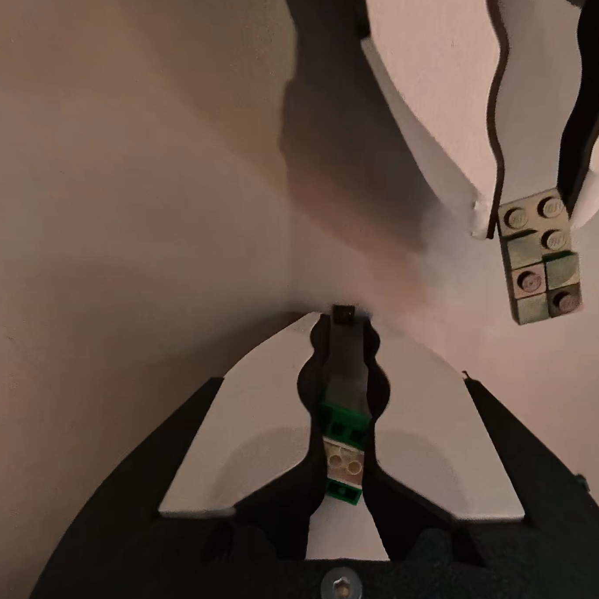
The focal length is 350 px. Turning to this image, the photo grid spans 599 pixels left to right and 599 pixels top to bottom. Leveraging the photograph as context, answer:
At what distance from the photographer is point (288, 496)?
0.064 m

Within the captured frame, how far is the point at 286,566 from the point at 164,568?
2.0 centimetres

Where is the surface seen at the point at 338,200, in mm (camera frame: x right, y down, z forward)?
(17, -37, 143)

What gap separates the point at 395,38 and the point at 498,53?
0.065 feet

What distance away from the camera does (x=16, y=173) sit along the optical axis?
15.4 cm

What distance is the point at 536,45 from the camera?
0.132 meters

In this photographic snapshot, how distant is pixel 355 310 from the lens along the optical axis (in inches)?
5.71

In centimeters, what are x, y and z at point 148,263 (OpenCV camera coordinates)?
(-5.7, -1.2, 15.2)

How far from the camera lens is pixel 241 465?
2.72 inches

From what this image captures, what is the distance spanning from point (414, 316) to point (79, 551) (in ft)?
0.409

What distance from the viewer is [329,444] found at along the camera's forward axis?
13.5 centimetres

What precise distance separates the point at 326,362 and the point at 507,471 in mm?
91

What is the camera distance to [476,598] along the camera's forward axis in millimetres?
40

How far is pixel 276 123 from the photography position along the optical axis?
5.65 inches

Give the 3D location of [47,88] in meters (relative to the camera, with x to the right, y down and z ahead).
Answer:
(-0.087, -0.072, 0.151)

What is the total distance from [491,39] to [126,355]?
155 mm

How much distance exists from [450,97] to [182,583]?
0.099m

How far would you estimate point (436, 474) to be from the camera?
2.46 inches
